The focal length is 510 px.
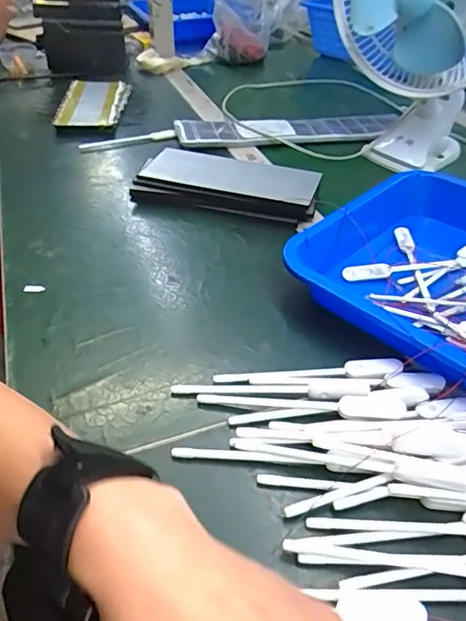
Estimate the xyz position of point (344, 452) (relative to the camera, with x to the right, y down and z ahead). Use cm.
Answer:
(7.1, 8.9, 32.9)

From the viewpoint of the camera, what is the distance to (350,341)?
1.374 ft

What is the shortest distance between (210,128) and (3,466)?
0.58 m

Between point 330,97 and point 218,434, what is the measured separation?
776 millimetres

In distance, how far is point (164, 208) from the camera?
57.7cm

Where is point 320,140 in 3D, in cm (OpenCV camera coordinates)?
(12.5, -24.3, 71.4)

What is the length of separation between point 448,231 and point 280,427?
336 mm

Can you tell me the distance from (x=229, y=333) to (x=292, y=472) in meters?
0.14

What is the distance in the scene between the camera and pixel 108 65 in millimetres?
918

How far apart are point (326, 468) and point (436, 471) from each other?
0.215 feet

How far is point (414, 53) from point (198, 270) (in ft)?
1.27

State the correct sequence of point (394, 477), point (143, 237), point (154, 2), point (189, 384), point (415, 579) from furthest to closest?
point (154, 2) > point (143, 237) > point (189, 384) > point (394, 477) > point (415, 579)

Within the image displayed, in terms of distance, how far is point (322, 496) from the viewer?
0.32 meters

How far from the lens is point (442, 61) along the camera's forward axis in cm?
56.3

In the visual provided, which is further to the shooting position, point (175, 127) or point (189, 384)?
point (175, 127)

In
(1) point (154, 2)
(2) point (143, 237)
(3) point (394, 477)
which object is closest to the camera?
(3) point (394, 477)

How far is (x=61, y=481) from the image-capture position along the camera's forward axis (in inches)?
8.45

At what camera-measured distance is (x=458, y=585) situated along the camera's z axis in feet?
0.92

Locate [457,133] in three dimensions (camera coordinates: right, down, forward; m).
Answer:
(0.342, -0.271, 0.759)

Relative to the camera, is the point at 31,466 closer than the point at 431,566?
Yes

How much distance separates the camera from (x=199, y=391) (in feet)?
1.26

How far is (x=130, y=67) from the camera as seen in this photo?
92.9cm

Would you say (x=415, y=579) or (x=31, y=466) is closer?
(x=31, y=466)
